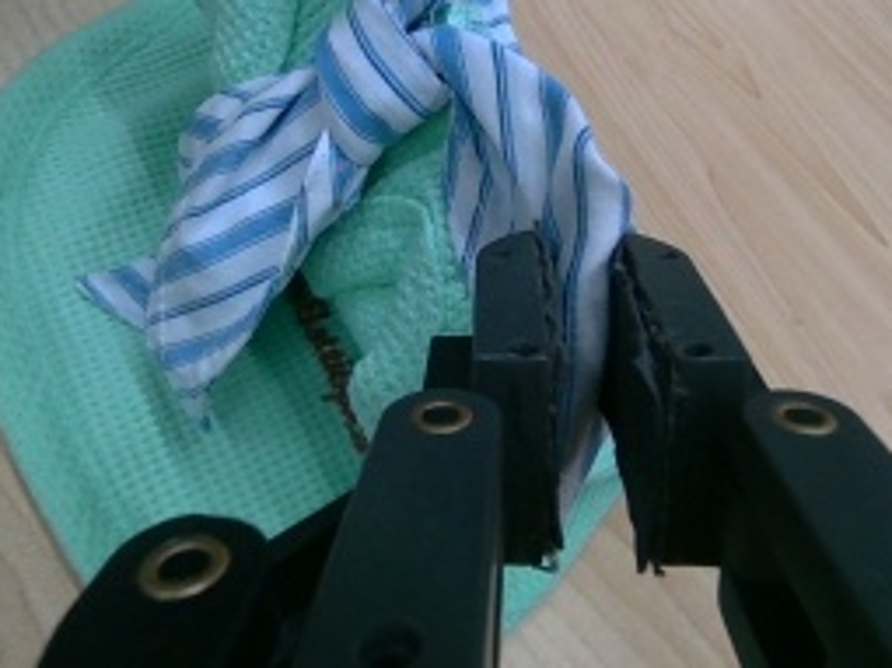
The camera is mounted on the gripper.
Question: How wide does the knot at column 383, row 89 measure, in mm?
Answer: Best guess: 15 mm.

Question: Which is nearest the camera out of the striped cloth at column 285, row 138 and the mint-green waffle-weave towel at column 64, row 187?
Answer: The striped cloth, by the look of it.

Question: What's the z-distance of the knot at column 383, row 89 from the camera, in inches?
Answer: 4.0 in, roughly.

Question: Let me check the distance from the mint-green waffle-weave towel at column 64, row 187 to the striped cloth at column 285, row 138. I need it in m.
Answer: Estimated: 0.092 m.

